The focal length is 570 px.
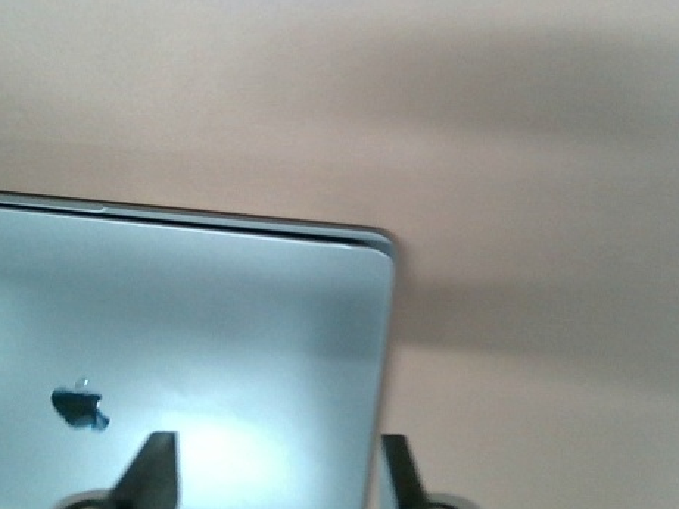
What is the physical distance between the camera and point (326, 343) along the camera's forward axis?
25.9 centimetres

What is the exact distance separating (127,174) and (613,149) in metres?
0.195

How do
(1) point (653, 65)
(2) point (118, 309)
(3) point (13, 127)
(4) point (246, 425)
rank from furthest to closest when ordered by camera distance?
(4) point (246, 425) > (2) point (118, 309) > (3) point (13, 127) > (1) point (653, 65)

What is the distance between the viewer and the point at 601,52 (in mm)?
204

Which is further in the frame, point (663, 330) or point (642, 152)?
point (663, 330)

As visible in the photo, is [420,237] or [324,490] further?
[324,490]

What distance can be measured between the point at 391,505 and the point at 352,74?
15.0 centimetres

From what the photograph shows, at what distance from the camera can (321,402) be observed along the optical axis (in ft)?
0.904

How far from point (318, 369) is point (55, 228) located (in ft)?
0.440

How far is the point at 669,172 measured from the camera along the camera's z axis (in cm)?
22.1

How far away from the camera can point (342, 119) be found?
0.727 feet

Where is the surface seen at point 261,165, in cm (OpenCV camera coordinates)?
(-3.2, -3.6, 23.3)

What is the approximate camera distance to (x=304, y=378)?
0.884ft

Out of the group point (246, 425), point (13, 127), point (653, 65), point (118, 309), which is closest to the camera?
point (653, 65)

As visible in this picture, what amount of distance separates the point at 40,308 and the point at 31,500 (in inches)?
5.71

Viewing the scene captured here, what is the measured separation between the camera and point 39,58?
220 millimetres

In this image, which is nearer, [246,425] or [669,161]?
[669,161]

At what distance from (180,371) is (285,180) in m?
0.110

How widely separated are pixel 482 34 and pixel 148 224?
0.152 meters

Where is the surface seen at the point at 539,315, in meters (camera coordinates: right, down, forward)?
(0.088, 0.027, 0.253)

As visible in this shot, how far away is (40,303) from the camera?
26.4 cm

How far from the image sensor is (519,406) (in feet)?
0.909

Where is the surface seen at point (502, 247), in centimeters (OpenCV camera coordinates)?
(6.8, -0.3, 24.0)
